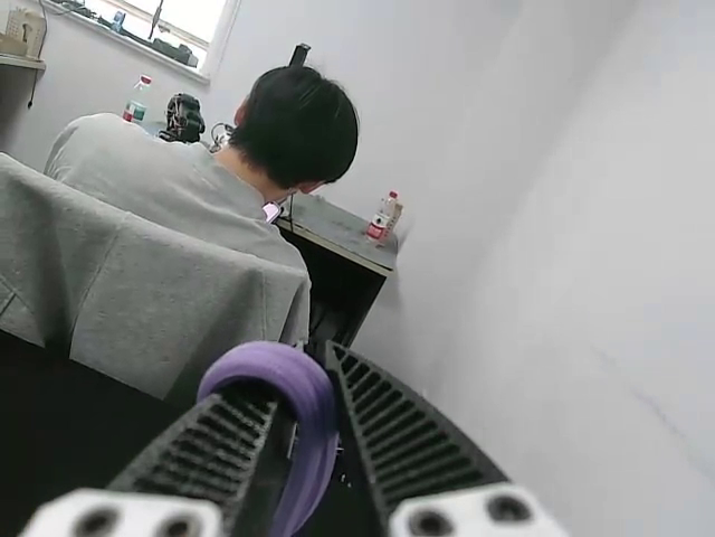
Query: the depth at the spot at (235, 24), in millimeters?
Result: Around 2411 millimeters
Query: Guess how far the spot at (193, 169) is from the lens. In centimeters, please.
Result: Around 74.0 centimeters
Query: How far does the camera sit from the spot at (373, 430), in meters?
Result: Around 0.098 meters
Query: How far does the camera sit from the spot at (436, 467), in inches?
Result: Around 3.5 inches
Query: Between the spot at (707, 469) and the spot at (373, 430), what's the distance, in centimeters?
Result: Around 68.3 centimeters
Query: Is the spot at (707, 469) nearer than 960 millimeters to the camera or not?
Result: Yes
